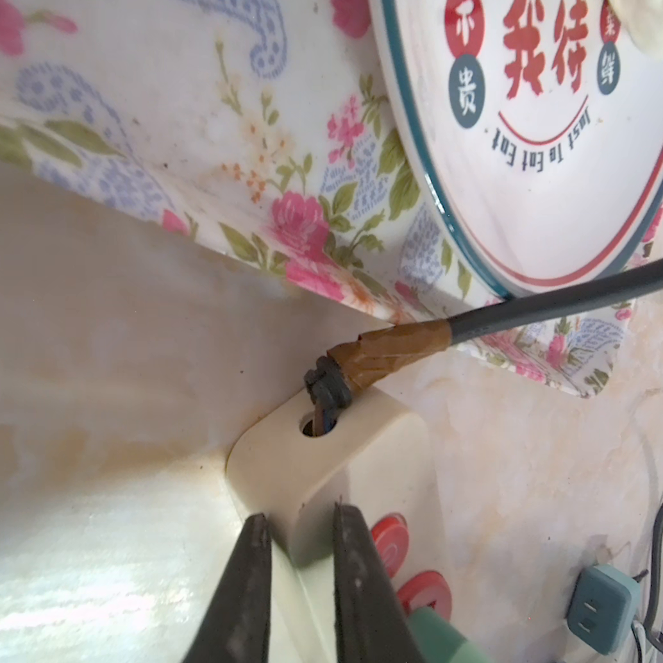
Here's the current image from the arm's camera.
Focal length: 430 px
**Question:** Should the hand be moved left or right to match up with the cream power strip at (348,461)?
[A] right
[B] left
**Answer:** A

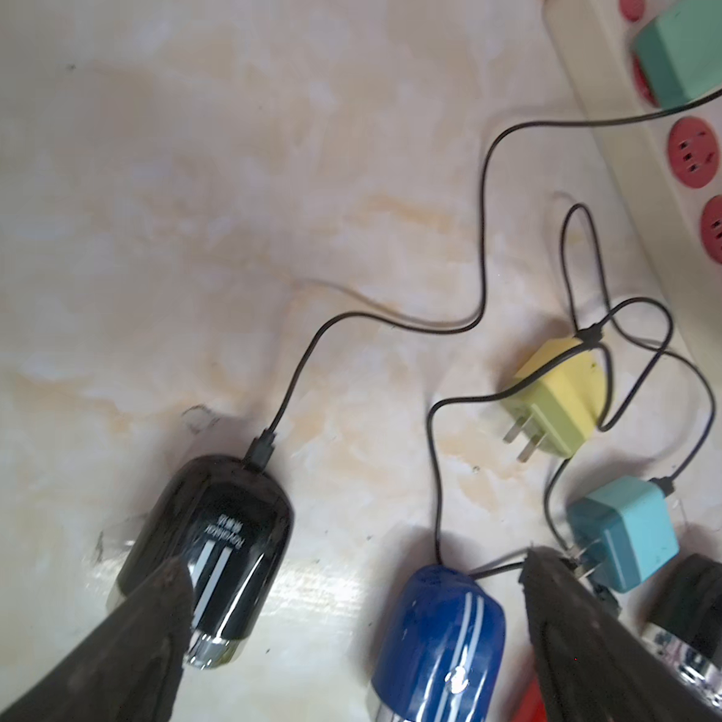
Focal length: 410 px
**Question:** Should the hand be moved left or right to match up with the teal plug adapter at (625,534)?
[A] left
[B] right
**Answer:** B

